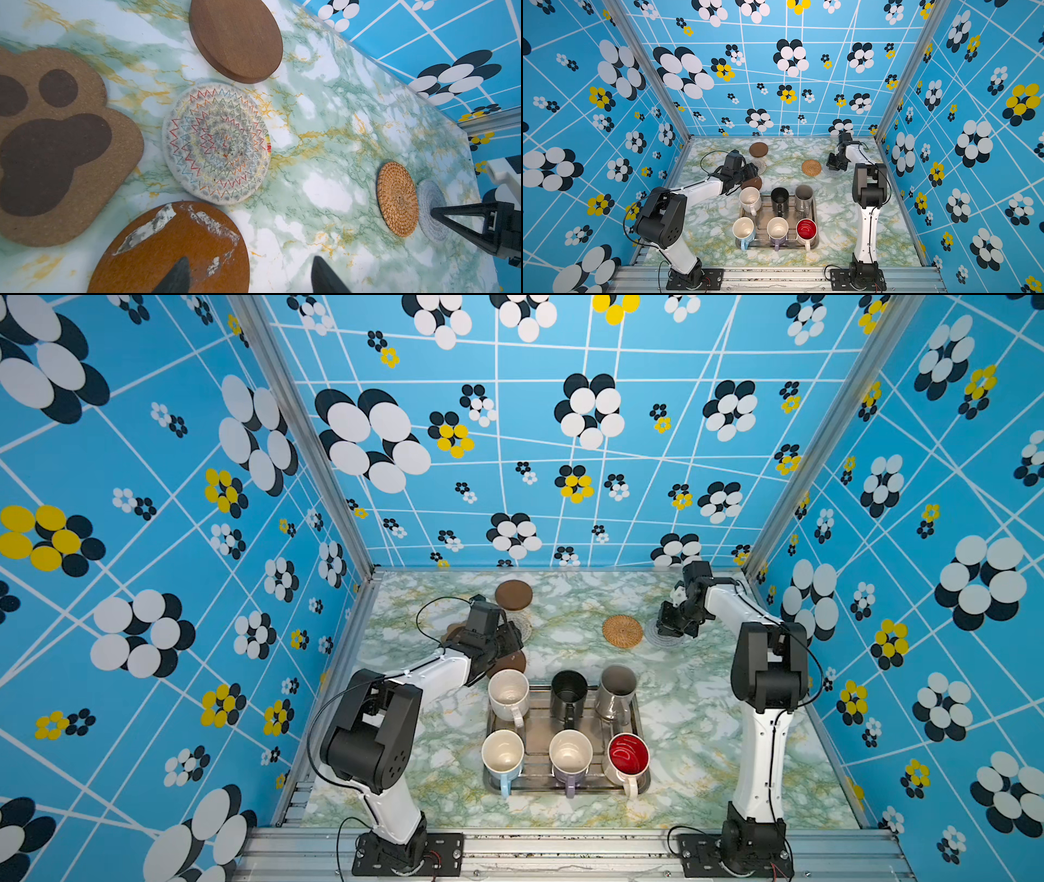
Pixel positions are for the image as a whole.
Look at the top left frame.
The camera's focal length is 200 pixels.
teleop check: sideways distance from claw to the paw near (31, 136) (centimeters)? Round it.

left: 13

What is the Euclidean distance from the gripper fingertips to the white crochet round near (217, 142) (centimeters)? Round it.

11

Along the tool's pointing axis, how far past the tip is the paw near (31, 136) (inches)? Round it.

2

